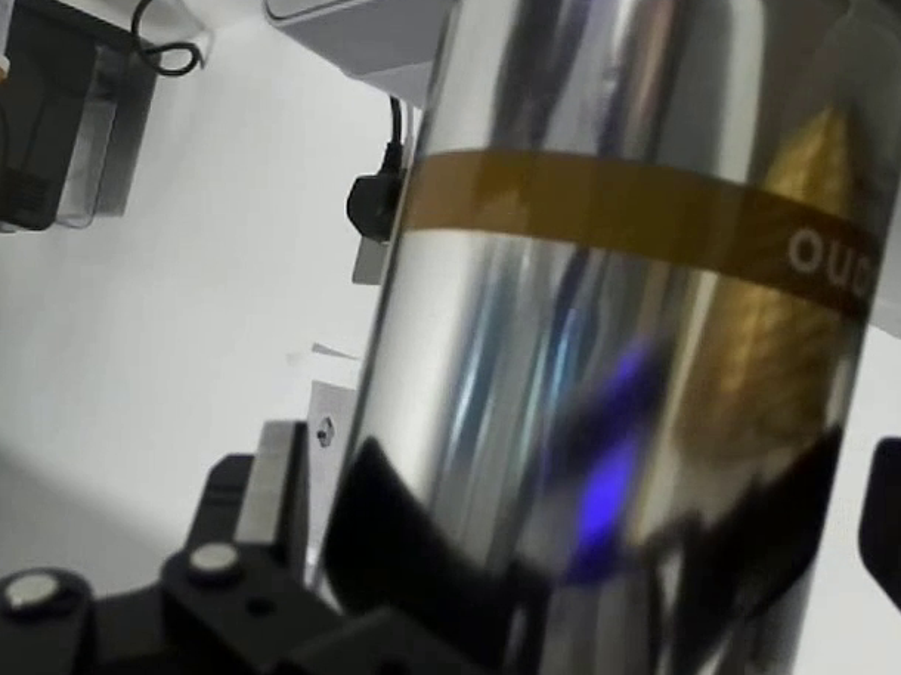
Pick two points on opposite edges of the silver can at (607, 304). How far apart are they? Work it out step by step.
Physical size ≈ 6.6 cm
Endpoints: (393, 255), (855, 361)
Apparent size = sqrt((855 - 393)^2 + (361 - 255)^2) = 474 px
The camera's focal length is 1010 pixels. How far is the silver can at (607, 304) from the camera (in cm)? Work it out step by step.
Distance = focal length * physical size / apparent size = 1010 * 6.6 / 474 = 14.1 cm
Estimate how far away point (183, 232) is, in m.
1.029
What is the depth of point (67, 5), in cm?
109.1
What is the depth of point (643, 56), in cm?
13.0
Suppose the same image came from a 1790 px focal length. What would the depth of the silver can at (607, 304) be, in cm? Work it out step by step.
Distance = focal length * physical size / apparent size = 1790 * 6.6 / 474 = 24.9 cm
